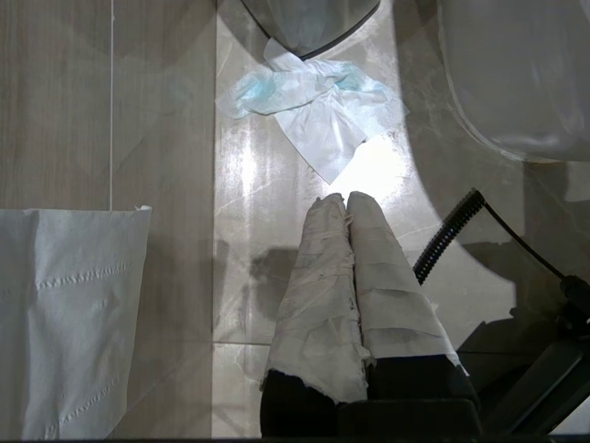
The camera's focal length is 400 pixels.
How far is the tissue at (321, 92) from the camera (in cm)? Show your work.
Physical size ≈ 14.0 cm
Edge pixels: (290, 140), (343, 61)
Size in pixels = √((343 - 290)² + (140 - 61)²) = 95 px
Distance = focal length × physical size / size in pixels = 400 × 14.0 / 95 = 58.9 cm
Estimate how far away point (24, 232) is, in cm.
10.9
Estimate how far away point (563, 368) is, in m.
0.383
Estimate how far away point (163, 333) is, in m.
0.444
